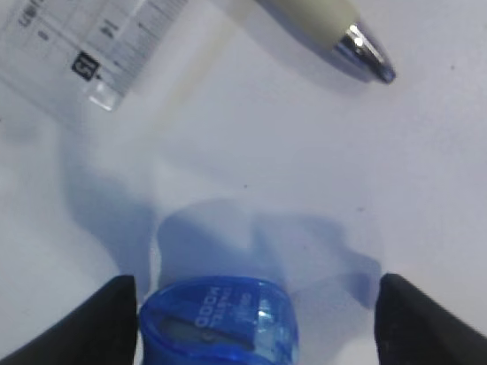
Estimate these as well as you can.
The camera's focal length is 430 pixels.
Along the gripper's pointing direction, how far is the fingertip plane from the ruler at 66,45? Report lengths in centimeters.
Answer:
1.0 cm.
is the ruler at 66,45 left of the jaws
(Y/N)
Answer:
Y.
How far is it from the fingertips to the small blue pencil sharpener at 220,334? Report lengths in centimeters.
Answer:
2.5 cm.
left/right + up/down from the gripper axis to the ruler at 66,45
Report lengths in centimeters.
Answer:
4.6 cm left / 6.8 cm up.
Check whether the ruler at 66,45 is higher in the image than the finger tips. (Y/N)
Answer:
Y.
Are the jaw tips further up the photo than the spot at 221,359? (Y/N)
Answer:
Y.
